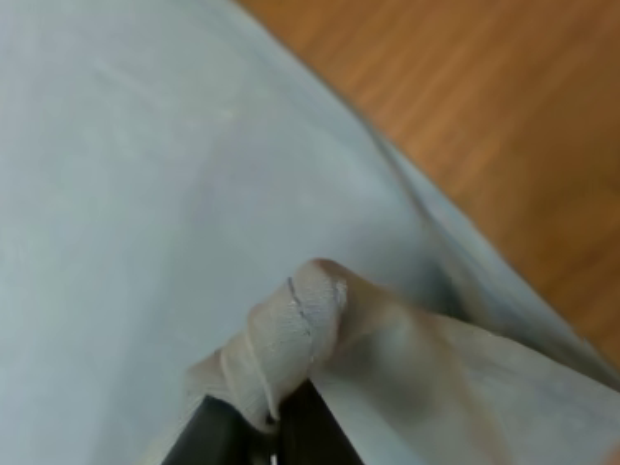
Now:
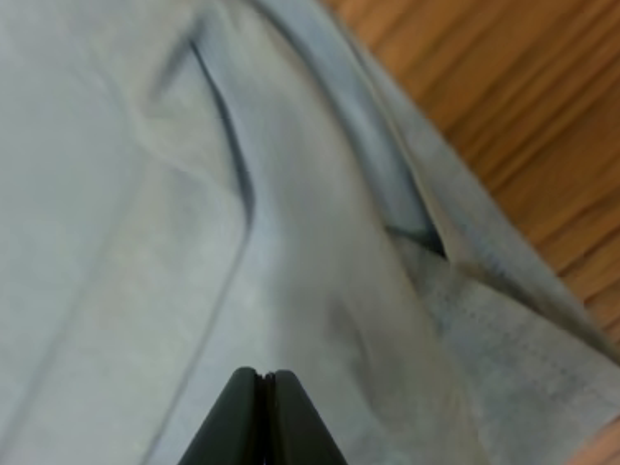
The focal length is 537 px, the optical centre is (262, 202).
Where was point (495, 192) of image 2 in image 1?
[497, 246]
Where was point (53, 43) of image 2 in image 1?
[161, 150]
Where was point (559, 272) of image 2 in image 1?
[558, 310]
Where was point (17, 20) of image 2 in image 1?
[136, 135]
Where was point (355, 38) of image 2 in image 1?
[380, 136]
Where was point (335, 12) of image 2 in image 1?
[364, 118]
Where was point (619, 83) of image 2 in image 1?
[585, 159]
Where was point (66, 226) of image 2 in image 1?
[167, 285]
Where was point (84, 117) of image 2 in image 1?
[183, 202]
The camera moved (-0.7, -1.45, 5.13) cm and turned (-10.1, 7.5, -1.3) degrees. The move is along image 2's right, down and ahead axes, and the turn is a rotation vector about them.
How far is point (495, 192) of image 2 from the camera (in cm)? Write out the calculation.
Same point in image 1: (497, 246)
Lens distortion: small
Corrected for the turn = (497, 246) rotated by (10.1, -7.5, 1.3) degrees = (417, 155)
Shift in x = 417 - 495 = -78 px
Pixels from centre = 417 - 262 = 155 px
Depth = (focal length * move right - pixels from centre * move ahead) / shift = (537 * (-0.7) - 155 * 5.13) / (-78) = (-375.9 - 795.15) / (-78) = -1171.05 / (-78) = 15.0 cm
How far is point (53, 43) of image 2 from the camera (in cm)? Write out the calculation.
Same point in image 1: (161, 150)
Lens distortion: small
Corrected for the turn = (161, 150) rotated by (10.1, -7.5, 1.3) degrees = (83, 45)
Shift in x = 83 - 53 = 30 px
Pixels from centre = 83 - 262 = -179 px
Depth = (focal length * move right - pixels from centre * move ahead) / shift = (537 * (-0.7) - (-179) * 5.13) / 30 = (-375.9 - (-918.27)) / 30 = 542.37 / 30 = 18.1 cm
